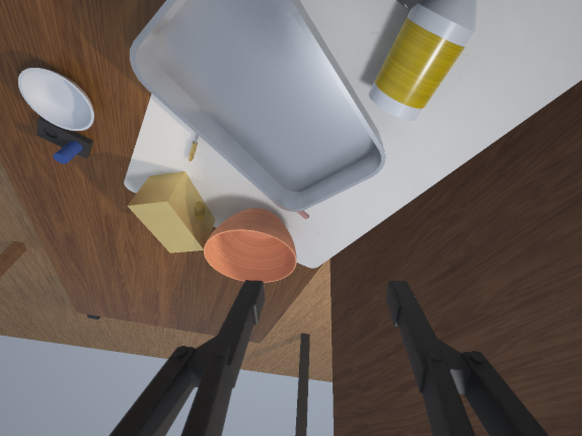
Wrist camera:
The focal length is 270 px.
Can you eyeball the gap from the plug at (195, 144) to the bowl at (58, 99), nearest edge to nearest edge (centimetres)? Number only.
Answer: 12
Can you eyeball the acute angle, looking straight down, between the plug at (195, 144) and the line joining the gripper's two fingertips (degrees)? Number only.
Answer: 59
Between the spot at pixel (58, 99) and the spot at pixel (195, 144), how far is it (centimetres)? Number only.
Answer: 18
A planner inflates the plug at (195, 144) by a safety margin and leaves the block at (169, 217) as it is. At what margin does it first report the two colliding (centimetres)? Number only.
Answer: 3
